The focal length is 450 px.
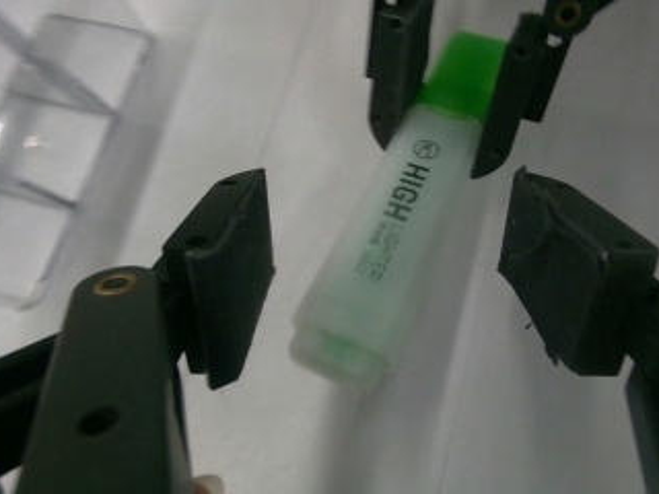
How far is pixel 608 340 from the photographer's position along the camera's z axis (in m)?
0.08

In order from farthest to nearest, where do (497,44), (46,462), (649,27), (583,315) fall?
1. (649,27)
2. (497,44)
3. (583,315)
4. (46,462)

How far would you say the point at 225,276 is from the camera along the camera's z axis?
0.08 m

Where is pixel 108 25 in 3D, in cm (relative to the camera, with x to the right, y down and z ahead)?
(-9.7, -9.8, 20.3)

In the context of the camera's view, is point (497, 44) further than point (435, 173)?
Yes

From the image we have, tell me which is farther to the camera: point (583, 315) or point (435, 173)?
point (435, 173)

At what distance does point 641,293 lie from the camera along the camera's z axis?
0.245ft

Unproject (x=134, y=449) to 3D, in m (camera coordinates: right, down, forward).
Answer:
(-0.021, 0.022, 0.050)

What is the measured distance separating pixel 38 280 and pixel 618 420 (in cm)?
21.0

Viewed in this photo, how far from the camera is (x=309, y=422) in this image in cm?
14.8

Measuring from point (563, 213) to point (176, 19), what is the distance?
0.603ft

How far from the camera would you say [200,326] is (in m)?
0.08

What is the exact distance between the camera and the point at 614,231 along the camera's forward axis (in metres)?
0.08

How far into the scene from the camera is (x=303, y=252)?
0.16 meters

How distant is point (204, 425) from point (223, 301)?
0.297ft

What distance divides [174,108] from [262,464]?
140 mm

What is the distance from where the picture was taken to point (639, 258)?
0.236ft
